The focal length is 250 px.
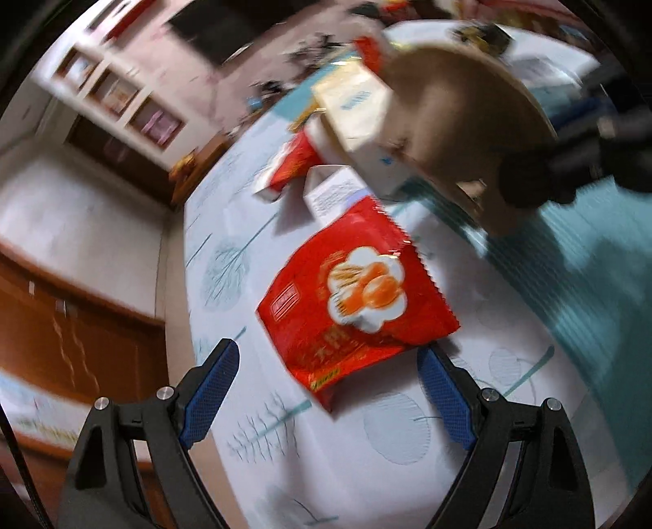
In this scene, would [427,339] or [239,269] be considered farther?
[239,269]

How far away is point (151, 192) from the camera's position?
2.60 m

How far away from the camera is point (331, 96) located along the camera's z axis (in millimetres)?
173

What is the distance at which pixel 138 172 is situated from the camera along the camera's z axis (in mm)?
2329

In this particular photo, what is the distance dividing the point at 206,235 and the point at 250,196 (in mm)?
88

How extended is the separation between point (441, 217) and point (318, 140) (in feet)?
0.34

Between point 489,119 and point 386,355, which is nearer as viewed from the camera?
point 489,119

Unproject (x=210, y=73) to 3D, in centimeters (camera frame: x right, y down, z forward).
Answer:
(-80.6, -142.3, 119.7)

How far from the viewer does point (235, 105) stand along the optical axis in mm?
1463

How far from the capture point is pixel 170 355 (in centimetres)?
157.1

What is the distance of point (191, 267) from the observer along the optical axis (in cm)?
30.2

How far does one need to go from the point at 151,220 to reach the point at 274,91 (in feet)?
7.45

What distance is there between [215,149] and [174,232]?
67.68 inches

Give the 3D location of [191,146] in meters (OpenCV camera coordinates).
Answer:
(-0.954, -0.921, 1.437)

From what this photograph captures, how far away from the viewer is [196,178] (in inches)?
50.24

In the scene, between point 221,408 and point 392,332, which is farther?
point 221,408

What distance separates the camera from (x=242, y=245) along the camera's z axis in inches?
9.75

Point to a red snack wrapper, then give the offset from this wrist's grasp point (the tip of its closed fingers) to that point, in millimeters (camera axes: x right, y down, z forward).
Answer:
[355,293], offset (14, -27, -20)
